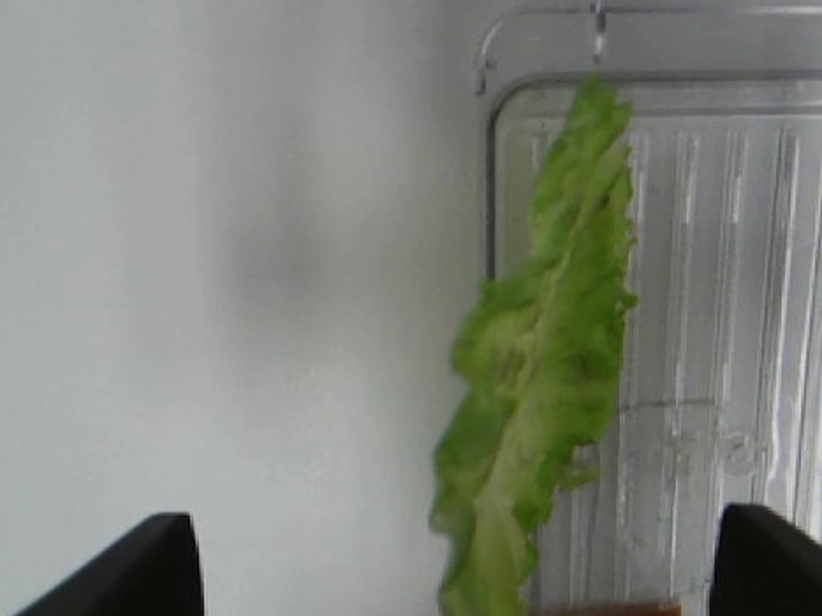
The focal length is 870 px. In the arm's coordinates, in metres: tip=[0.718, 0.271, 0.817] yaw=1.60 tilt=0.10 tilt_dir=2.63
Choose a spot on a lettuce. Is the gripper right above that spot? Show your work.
Lettuce: pixel (537, 416)
Spot straight below the gripper: (428, 373)
Error right in the image ≈ 0.023 m
Error up in the image ≈ -0.005 m
Image right, in the arm's axes = (cos(yaw), sin(yaw)) = (cos(1.60), sin(1.60)) = (-0.029, 1.000)
Image up, in the arm's axes = (-sin(yaw), cos(yaw)) = (-1.000, -0.029)
Move = error right × image right + error up × image up = 0.023 × (-0.029, 1.000) + (-0.005) × (-1.000, -0.029) = (0.004, 0.023) m
Target = tip + move = (0.718, 0.271) + (0.004, 0.023) = (0.722, 0.294) m
Length of the move = √(0.004² + 0.023²) = 0.023 m
Lined up (within 0.02 m)? 0.023 ≥ 0.02, so no
